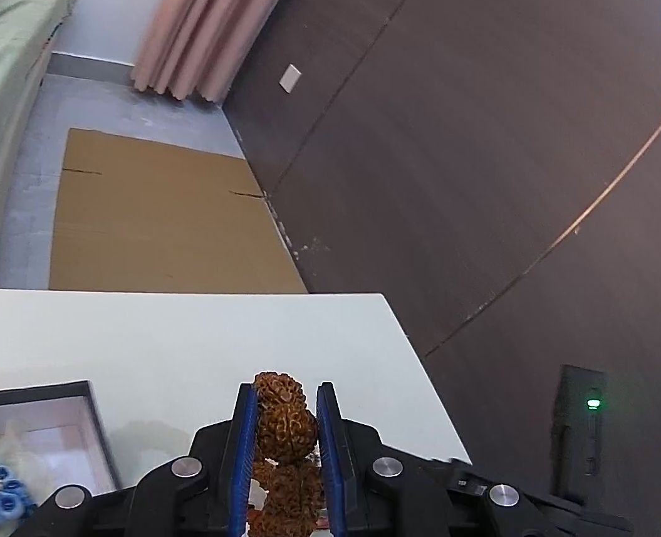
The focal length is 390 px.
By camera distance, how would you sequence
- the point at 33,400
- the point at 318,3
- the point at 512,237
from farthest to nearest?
1. the point at 318,3
2. the point at 512,237
3. the point at 33,400

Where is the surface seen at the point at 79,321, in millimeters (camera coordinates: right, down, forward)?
(-171, 34, 222)

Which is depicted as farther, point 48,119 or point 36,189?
point 48,119

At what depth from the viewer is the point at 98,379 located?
0.206 m

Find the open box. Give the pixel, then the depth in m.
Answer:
(2,398), 0.121 m

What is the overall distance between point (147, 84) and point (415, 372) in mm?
1491

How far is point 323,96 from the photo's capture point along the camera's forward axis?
113.2 cm

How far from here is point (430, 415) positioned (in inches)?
14.30

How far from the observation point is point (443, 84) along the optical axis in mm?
820

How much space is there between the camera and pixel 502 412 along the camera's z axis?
2.181 ft

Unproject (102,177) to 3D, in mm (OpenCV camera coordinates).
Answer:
(-644, -277, 948)

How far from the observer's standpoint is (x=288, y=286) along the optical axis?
109.5 cm

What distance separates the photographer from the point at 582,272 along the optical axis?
0.584m

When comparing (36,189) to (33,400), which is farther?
(36,189)

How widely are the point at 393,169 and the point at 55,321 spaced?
0.839 meters

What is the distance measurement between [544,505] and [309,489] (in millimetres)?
109

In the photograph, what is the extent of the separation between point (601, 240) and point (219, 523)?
28.22 inches

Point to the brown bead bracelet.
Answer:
[284, 429]

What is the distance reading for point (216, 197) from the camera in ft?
3.876
